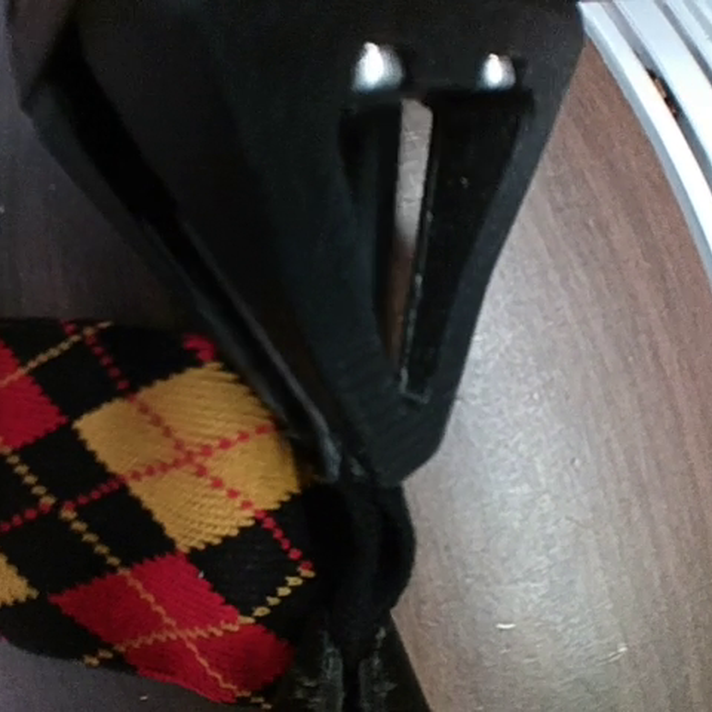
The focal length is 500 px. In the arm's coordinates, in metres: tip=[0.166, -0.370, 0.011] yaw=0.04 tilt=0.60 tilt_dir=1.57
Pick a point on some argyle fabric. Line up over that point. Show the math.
Argyle fabric: at (89, 490)
Spot straight below the gripper: (350, 623)
Gap right in the picture ≈ -0.055 m
Gap up in the picture ≈ 0.027 m
Picture right, in the arm's axes = (cos(yaw), sin(yaw)) = (cos(0.04), sin(0.04)) = (0.999, 0.040)
Picture up, in the arm's axes = (-sin(yaw), cos(yaw)) = (-0.040, 0.999)
Move = gap right × picture right + gap up × picture up = -0.055 × (0.999, 0.040) + 0.027 × (-0.040, 0.999) = (-0.056, 0.025) m
Goal = tip + move = (0.166, -0.370) + (-0.056, 0.025) = (0.110, -0.345) m
Length of the move = √((-0.056)² + 0.025²) = 0.061 m
Lined up to begin with (within 0.02 m)? 0.061 ≥ 0.02, so no
